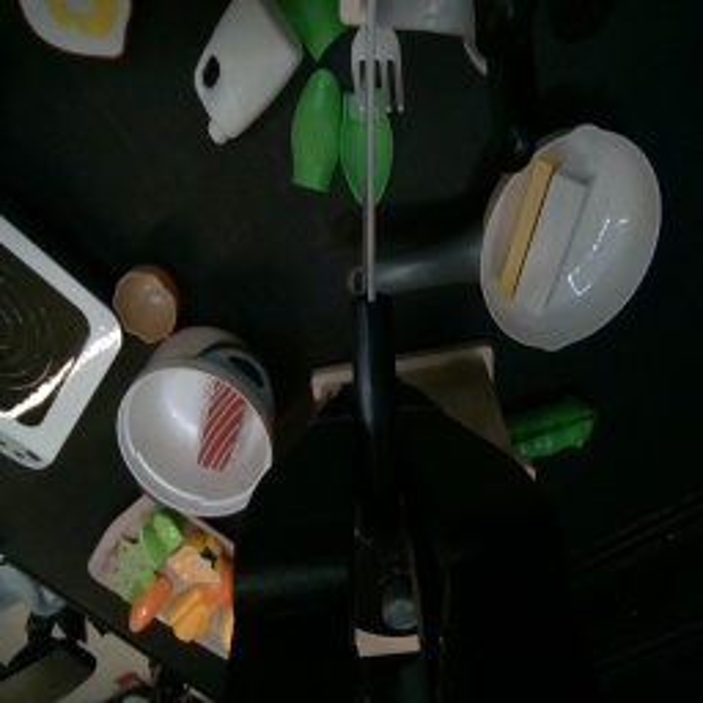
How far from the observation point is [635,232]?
282 mm

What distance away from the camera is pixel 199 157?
0.929 feet

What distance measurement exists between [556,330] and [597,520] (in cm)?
19.8

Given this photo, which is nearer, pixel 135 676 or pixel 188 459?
pixel 188 459

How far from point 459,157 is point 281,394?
197 mm

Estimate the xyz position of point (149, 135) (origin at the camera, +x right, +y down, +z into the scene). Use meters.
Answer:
(-0.132, -0.104, 0.278)

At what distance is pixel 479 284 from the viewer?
319 mm

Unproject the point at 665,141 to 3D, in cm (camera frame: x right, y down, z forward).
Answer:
(20.1, -10.1, 27.5)

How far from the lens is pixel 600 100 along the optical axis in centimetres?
26.6

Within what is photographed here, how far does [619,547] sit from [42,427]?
541mm

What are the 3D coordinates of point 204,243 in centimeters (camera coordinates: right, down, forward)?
(-10.7, -5.7, 30.8)

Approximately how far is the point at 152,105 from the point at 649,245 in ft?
1.07

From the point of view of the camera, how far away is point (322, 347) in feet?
1.13

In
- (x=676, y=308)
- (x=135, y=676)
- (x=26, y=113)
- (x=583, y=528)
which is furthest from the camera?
(x=135, y=676)

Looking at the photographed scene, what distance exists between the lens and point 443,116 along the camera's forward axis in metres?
0.27

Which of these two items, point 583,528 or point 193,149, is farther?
point 583,528

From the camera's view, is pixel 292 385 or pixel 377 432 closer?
pixel 377 432

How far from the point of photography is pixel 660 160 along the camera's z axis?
0.28 meters

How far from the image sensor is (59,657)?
0.65 metres

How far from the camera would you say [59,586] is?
481 millimetres

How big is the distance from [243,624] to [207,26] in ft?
0.86

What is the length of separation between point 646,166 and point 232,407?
0.31m

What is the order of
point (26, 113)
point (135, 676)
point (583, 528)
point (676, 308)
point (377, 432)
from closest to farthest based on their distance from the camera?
point (377, 432), point (26, 113), point (676, 308), point (583, 528), point (135, 676)
